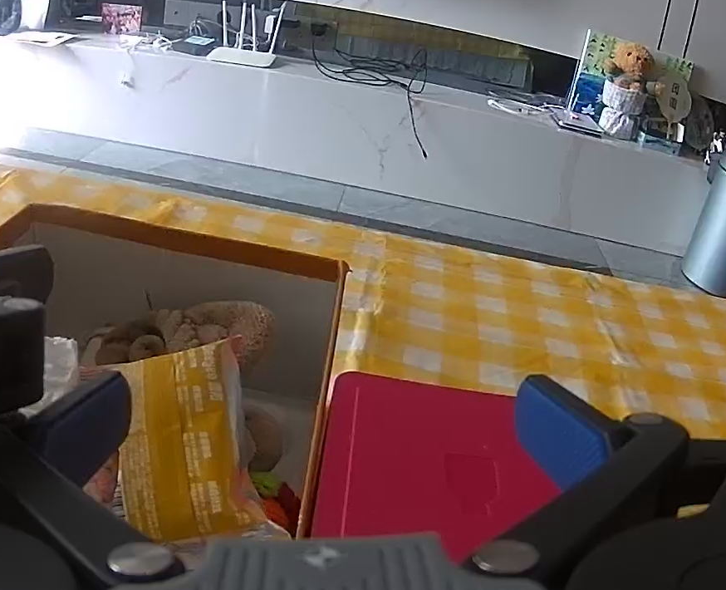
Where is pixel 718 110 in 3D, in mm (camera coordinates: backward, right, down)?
(-1796, 1214, -589)

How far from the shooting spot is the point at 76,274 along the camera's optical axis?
377mm

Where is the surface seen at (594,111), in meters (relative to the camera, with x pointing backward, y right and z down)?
(-1.821, 0.741, -0.563)

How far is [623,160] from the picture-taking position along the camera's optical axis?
1693 mm

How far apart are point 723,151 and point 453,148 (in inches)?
32.49

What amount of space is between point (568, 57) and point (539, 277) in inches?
57.34

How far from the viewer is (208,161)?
5.868 feet

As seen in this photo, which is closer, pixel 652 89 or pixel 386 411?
pixel 386 411

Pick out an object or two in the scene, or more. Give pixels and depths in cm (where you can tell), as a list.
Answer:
- flat pink-red plastic lid (418, 461): 23.9 cm
- open orange-edged cardboard box (325, 335)

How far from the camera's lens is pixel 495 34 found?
177.7 centimetres

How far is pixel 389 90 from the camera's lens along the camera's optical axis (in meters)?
1.68

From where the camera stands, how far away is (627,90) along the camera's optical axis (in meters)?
1.68

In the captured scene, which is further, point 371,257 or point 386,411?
point 371,257

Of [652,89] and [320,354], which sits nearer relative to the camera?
[320,354]

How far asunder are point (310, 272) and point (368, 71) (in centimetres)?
156.6

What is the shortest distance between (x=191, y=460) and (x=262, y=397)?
0.16m

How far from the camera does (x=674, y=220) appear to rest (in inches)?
69.47

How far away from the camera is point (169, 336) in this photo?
341 mm
